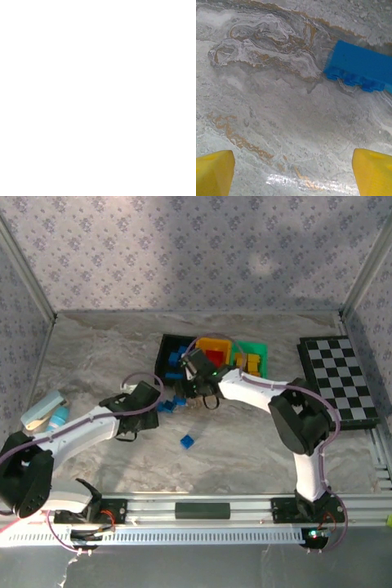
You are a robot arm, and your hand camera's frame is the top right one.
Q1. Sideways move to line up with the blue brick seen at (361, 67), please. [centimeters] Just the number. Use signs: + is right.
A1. 4.9

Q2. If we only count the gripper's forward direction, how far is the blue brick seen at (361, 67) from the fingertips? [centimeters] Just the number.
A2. 4.3

